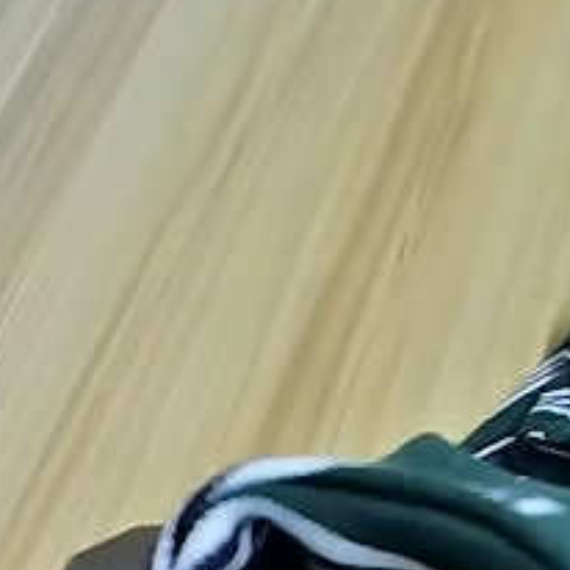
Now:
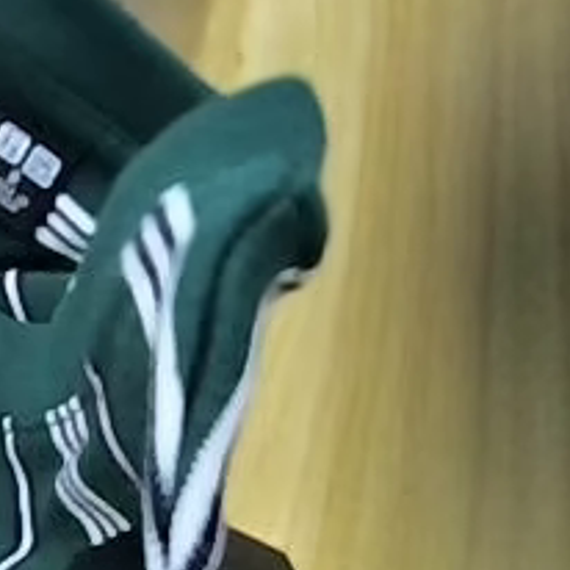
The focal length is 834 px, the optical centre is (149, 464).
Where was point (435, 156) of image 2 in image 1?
out of view
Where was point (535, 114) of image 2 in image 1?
out of view
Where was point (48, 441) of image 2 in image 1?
out of view
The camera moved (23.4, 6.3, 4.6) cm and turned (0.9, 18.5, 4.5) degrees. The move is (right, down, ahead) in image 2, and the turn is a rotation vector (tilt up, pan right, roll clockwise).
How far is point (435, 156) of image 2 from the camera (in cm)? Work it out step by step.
Match in image 1: out of view, so can't triangulate
Estimated depth ≈ 17.6 cm
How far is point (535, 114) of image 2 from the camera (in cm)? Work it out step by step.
Match in image 1: out of view, so can't triangulate
Estimated depth ≈ 17.4 cm
